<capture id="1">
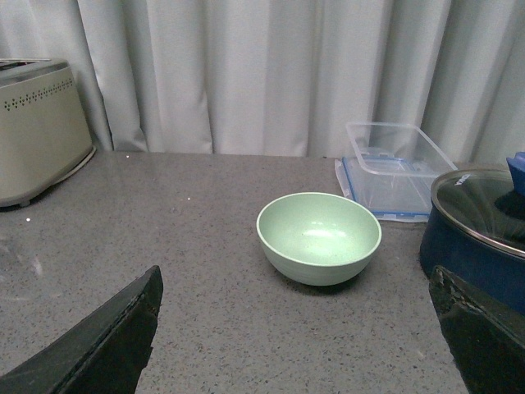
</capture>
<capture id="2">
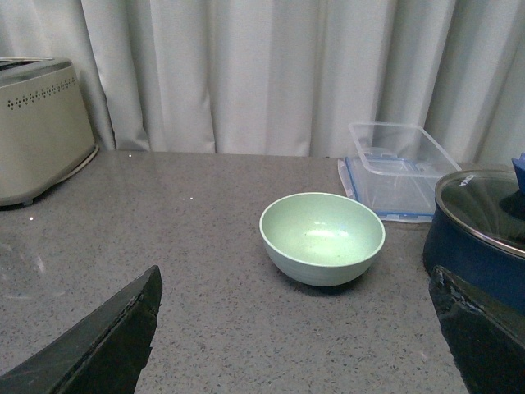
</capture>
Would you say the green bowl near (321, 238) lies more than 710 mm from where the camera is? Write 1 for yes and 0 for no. 0
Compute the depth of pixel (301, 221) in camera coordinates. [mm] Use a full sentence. Pixel (301, 221) appears at a camera distance of 417 mm.
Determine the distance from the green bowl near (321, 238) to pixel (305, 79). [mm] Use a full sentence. Going straight from the green bowl near (321, 238) to pixel (305, 79) covers 321 mm.
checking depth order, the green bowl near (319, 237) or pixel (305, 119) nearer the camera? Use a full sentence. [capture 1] Comparing the green bowl near (319, 237) with pixel (305, 119), the nearer to the camera is the green bowl near (319, 237).
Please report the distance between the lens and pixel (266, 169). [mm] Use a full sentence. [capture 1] The distance from the camera to pixel (266, 169) is 620 mm.
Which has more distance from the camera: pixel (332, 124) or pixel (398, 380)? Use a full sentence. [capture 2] As for pixel (398, 380) and pixel (332, 124), the farther away is pixel (332, 124).
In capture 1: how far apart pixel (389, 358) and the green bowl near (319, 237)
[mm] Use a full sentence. The real-world distance between pixel (389, 358) and the green bowl near (319, 237) is approximately 165 mm.
